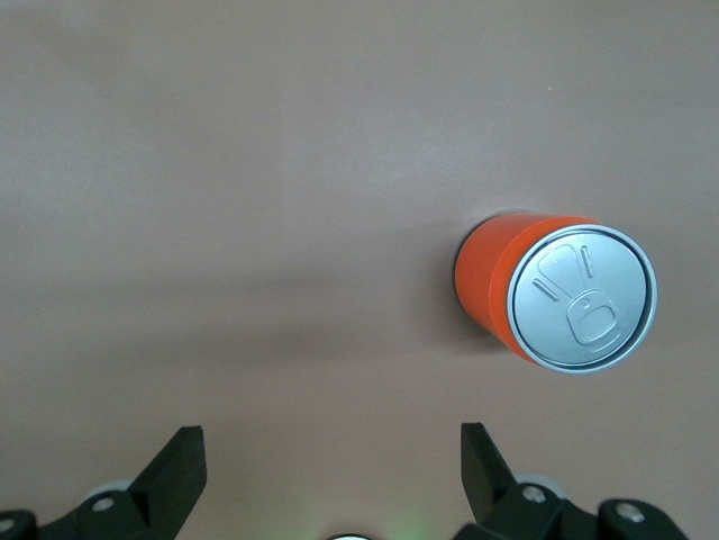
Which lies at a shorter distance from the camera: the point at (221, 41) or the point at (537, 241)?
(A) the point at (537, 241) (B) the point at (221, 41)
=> (A)
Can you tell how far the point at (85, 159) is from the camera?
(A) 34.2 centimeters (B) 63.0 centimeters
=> (B)
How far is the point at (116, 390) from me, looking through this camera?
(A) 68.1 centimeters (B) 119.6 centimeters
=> (A)
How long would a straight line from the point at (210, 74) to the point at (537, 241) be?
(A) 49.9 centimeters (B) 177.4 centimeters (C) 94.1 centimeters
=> (A)
